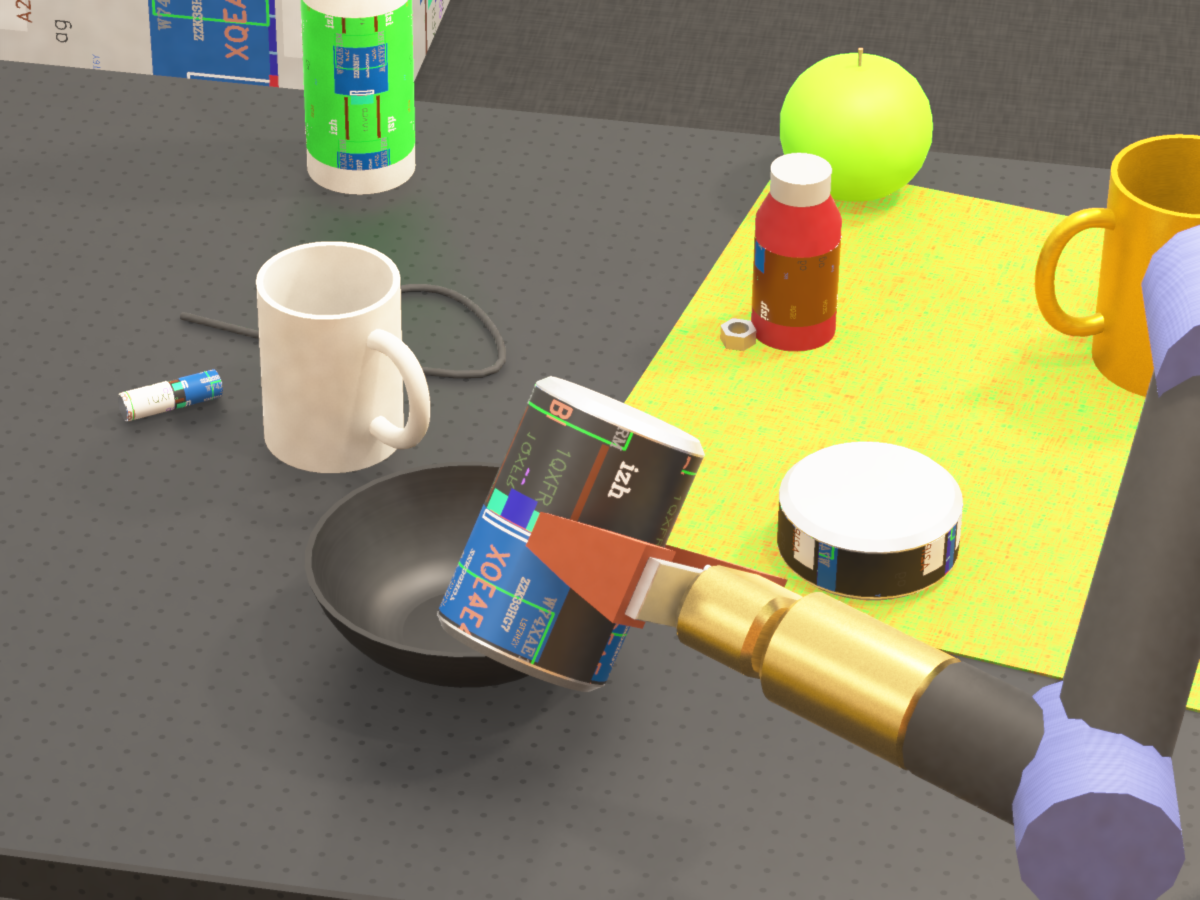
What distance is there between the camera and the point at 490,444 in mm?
1782

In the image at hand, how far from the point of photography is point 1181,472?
1.36 meters

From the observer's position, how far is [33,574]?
1693 millimetres

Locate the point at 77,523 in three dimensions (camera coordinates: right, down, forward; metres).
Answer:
(-0.247, 0.035, 1.725)

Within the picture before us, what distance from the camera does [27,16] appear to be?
3.49 m

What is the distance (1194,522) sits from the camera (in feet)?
4.46

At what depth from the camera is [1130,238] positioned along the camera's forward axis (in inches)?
70.02

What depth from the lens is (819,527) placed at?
1.67 metres

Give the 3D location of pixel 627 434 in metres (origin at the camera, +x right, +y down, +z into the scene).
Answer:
(0.011, -0.006, 1.437)

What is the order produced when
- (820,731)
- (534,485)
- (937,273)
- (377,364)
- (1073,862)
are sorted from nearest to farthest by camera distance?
(1073,862), (534,485), (820,731), (377,364), (937,273)

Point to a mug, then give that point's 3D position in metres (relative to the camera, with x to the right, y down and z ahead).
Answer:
[336, 359], at (-0.124, -0.043, 1.723)

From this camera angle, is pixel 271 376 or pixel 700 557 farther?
pixel 271 376

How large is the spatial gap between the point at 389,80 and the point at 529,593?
0.56m

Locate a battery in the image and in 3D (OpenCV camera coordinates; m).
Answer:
(170,395), at (-0.211, -0.027, 1.793)

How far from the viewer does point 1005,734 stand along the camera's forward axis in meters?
1.35

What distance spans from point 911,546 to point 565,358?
25.7 cm

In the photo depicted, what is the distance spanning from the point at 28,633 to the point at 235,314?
27.5 centimetres

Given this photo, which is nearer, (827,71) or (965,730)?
(965,730)

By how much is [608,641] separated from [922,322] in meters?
0.47
